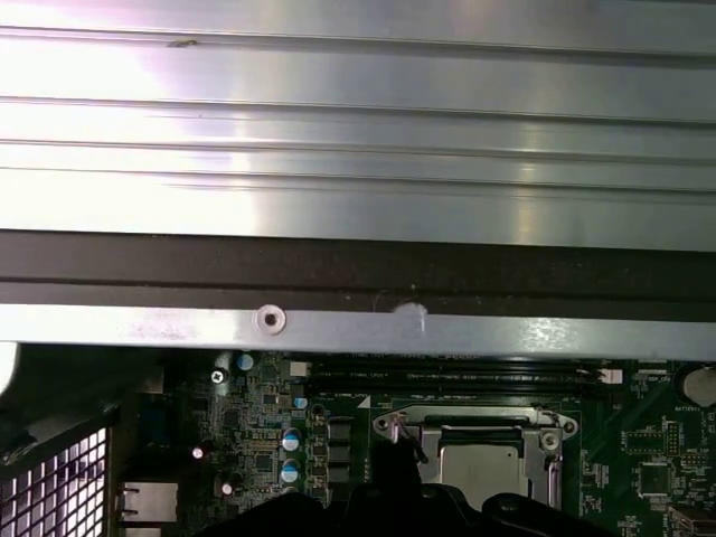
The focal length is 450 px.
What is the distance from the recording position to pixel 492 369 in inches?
8.64

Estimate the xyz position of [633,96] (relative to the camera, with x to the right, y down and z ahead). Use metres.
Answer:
(0.152, -0.098, 0.241)

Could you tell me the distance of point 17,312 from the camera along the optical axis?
72 millimetres

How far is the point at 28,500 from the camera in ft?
0.443

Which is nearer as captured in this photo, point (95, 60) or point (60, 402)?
point (60, 402)

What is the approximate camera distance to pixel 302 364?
20.2 centimetres

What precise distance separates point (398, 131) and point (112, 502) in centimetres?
22.3

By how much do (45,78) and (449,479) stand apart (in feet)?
0.977

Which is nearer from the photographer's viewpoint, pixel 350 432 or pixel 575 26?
pixel 350 432

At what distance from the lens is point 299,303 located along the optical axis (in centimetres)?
7.3

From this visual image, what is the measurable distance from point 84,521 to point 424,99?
24.9 centimetres

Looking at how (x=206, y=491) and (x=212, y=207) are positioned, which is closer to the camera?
(x=206, y=491)

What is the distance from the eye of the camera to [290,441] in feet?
0.687

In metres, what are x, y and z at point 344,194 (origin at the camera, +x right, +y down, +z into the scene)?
(-0.007, -0.045, 0.246)

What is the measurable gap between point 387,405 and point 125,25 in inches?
9.79

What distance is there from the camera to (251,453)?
0.712 feet

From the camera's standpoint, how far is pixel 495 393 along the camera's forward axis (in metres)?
0.219

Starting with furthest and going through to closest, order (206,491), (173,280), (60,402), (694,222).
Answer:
(694,222) → (206,491) → (60,402) → (173,280)

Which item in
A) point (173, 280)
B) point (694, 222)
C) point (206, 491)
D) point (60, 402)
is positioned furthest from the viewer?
point (694, 222)

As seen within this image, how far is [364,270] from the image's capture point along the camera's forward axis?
0.237 ft

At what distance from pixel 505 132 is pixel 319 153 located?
10.3 centimetres

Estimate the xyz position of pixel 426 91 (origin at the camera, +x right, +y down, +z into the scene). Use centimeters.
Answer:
(3.9, -10.1, 24.3)

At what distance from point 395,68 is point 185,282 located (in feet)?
0.693
